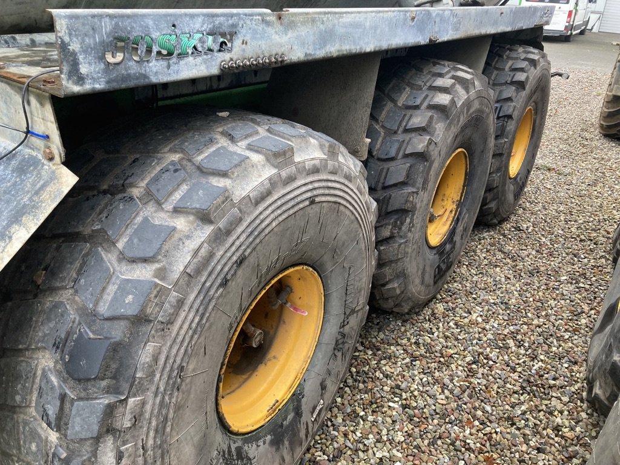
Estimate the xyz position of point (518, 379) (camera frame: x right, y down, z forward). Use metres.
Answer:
(0.94, 0.66, 2.42)

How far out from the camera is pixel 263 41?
4.16 ft

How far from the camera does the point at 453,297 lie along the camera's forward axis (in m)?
2.97

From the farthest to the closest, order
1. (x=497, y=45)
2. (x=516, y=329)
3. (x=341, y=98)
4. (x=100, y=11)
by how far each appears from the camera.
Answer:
(x=497, y=45) → (x=516, y=329) → (x=341, y=98) → (x=100, y=11)

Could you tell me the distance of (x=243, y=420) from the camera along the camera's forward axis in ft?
5.19

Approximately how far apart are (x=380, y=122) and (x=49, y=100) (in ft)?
5.17

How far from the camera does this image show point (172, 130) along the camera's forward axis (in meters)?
1.39

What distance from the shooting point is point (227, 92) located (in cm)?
197

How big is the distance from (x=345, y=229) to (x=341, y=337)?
0.45m

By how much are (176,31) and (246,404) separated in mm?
1095

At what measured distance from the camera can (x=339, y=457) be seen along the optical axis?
1.98m

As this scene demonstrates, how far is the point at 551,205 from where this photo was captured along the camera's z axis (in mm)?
4363

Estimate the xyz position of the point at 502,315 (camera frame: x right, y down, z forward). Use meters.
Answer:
(1.02, 0.44, 2.86)

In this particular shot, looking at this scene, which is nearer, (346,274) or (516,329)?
(346,274)

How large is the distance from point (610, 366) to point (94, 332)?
5.81ft

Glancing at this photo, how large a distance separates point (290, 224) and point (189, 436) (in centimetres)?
57

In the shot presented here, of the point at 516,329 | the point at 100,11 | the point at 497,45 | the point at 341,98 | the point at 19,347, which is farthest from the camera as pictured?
the point at 497,45

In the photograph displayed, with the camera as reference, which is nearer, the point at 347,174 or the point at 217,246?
the point at 217,246

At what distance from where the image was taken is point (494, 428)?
7.08ft

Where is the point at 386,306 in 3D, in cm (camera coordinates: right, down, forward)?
(35, 34, 246)

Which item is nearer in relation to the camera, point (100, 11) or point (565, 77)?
point (100, 11)

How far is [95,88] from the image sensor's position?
3.05 feet

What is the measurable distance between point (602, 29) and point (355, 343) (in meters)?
24.2
